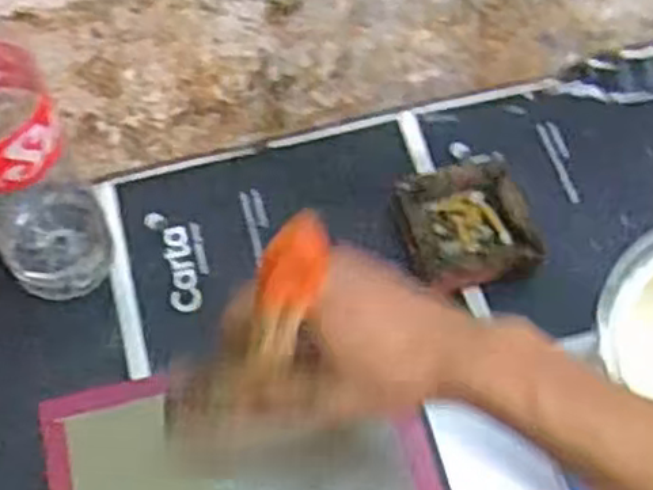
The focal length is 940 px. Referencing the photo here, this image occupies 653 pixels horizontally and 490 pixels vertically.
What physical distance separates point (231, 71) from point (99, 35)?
0.400 ft

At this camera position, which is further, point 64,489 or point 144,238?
point 144,238

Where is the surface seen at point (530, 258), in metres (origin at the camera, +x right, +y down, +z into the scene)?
(0.167, 0.011, 0.768)

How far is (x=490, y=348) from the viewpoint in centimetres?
43.0

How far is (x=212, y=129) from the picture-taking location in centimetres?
87.9

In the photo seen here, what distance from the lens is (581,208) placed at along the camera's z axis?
2.763 ft

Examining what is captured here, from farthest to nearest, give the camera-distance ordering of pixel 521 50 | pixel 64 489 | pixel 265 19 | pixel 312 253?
pixel 521 50
pixel 265 19
pixel 64 489
pixel 312 253

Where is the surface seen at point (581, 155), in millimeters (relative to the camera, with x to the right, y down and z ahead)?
(239, -84, 878)

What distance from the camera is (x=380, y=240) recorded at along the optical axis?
0.84 metres

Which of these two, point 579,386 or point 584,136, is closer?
point 579,386

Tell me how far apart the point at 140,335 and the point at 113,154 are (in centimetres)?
18.3

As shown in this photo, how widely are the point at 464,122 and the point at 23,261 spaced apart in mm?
424

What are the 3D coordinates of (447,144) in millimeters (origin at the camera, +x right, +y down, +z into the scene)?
(114, -95, 883)

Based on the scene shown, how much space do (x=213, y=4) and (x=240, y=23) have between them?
0.03m

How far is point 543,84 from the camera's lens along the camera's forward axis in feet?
3.02

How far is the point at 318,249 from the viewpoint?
398 millimetres

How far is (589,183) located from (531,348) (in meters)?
0.47

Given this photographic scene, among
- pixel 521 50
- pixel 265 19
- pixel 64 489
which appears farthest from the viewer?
pixel 521 50

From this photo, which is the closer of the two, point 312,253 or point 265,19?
point 312,253

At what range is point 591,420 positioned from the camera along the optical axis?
399mm

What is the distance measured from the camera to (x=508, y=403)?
1.365 feet

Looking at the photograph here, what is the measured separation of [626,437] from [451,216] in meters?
0.43

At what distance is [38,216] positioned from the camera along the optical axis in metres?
0.81
